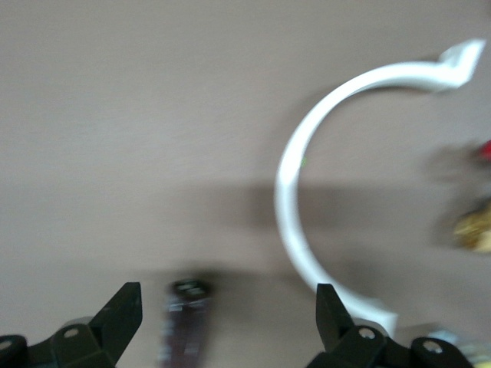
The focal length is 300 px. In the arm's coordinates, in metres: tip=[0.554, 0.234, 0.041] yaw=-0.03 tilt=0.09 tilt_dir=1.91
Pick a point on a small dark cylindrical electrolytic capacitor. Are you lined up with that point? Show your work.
Small dark cylindrical electrolytic capacitor: at (188, 303)
Going straight down, the gripper lands at: (235, 274)
Gap right in the picture ≈ -0.029 m
Gap up in the picture ≈ -0.010 m
Picture right, in the arm's axes = (cos(yaw), sin(yaw)) = (cos(-0.03), sin(-0.03)) = (1.000, -0.030)
Picture up, in the arm's axes = (-sin(yaw), cos(yaw)) = (0.030, 1.000)
Move = gap right × picture right + gap up × picture up = -0.029 × (1.000, -0.030) + (-0.010) × (0.030, 1.000) = (-0.029, -0.009) m
Target = tip + move = (0.554, 0.234) + (-0.029, -0.009) = (0.525, 0.225) m
Distance to move = √((-0.029)² + (-0.009)²) = 0.030 m
Lined up (within 0.02 m)? 0.030 ≥ 0.02, so no
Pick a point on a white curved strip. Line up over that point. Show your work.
White curved strip: at (453, 72)
Going straight down, the gripper lands at: (235, 274)
Gap right in the picture ≈ 0.135 m
Gap up in the picture ≈ 0.128 m
Picture right, in the arm's axes = (cos(yaw), sin(yaw)) = (cos(-0.03), sin(-0.03)) = (1.000, -0.030)
Picture up, in the arm's axes = (-sin(yaw), cos(yaw)) = (0.030, 1.000)
Move = gap right × picture right + gap up × picture up = 0.135 × (1.000, -0.030) + 0.128 × (0.030, 1.000) = (0.139, 0.124) m
Target = tip + move = (0.554, 0.234) + (0.139, 0.124) = (0.693, 0.358) m
Distance to move = √(0.139² + 0.124²) = 0.186 m
Lined up to begin with (within 0.02 m)? 0.186 ≥ 0.02, so no
